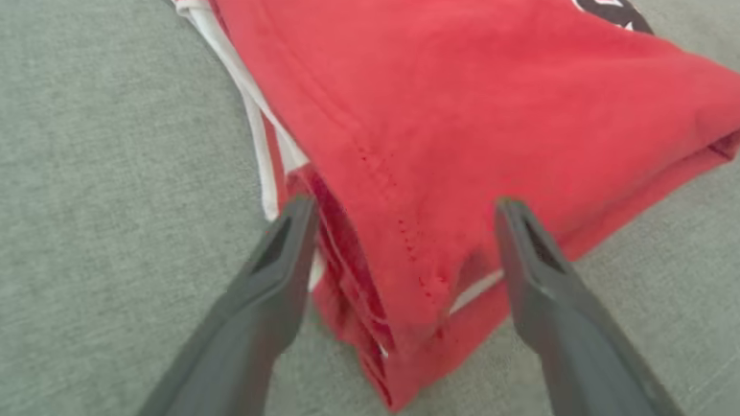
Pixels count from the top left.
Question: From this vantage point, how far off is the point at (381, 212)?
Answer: Estimated at 4.5 inches.

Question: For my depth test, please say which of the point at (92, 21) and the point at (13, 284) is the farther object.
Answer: The point at (92, 21).

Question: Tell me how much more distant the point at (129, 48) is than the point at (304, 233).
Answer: 3.3 inches more distance.

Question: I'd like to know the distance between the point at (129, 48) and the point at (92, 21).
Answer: It's about 0.9 inches.

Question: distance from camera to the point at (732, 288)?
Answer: 6.9 inches, roughly.

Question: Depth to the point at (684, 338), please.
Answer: Around 6.2 inches.

